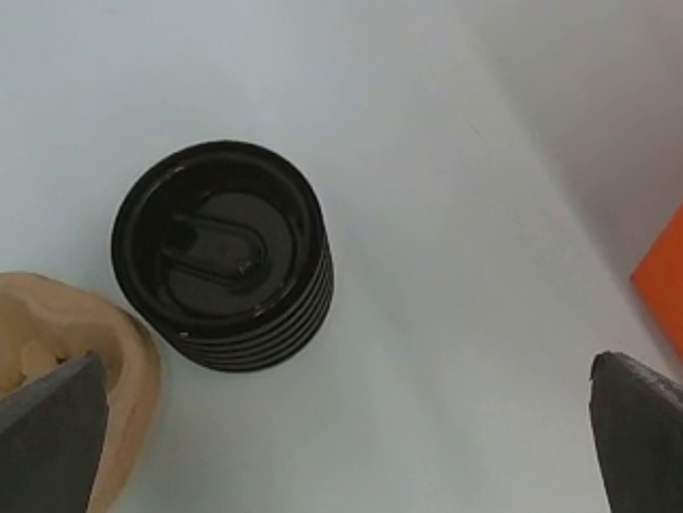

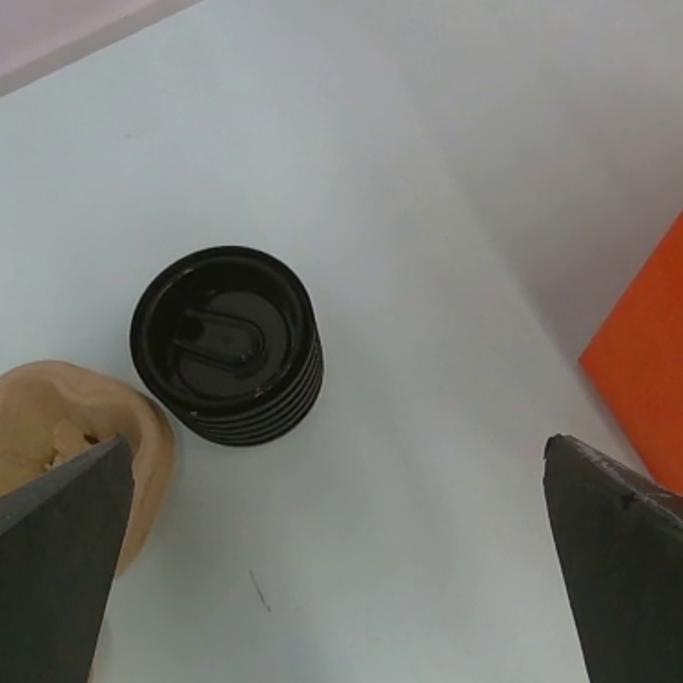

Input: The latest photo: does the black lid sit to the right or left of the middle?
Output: left
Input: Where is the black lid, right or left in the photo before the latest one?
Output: left
